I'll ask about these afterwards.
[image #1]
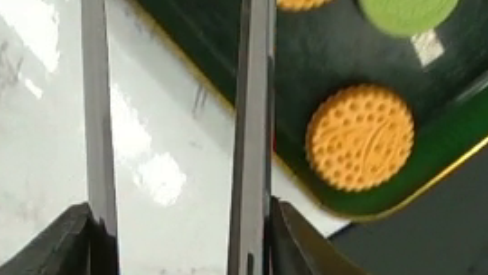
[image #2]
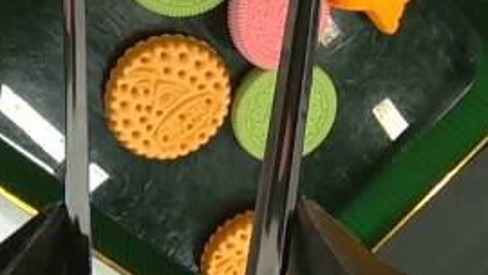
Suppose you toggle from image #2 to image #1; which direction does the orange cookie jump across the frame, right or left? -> right
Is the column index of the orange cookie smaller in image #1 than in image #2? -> no
